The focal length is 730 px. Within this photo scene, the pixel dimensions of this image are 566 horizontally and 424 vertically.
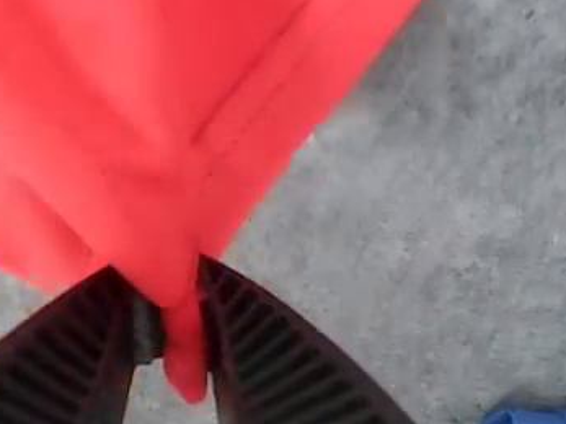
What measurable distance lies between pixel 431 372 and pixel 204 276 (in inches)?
4.73

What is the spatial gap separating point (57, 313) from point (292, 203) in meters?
0.094

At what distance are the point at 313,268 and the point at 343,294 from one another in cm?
1.2

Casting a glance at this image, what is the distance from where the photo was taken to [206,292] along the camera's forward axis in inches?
4.78

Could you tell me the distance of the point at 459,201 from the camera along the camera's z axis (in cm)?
19.3

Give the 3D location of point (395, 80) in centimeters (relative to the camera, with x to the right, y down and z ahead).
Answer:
(2.7, -3.1, 17.5)

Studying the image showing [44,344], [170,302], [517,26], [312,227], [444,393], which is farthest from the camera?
[444,393]

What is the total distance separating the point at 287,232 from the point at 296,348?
0.307ft

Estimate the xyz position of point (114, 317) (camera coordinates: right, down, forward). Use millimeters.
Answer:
(-26, 16, 113)

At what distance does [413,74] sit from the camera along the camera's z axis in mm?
174

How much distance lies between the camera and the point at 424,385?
0.228 metres

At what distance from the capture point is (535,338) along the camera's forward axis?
218mm

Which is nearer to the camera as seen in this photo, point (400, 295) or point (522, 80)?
point (522, 80)

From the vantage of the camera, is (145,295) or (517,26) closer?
(145,295)

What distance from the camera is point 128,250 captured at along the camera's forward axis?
13.0 cm

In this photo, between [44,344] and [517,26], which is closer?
[44,344]

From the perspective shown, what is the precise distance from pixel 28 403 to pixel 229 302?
3.5 cm

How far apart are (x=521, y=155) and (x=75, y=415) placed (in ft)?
0.432

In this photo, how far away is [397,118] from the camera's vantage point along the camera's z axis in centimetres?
18.0

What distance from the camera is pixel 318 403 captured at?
9.5cm

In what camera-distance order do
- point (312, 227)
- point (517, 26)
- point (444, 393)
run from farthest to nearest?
point (444, 393) > point (312, 227) > point (517, 26)

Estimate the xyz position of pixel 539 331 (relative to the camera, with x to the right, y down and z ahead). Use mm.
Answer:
(71, 33, 216)

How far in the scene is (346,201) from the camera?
0.193m
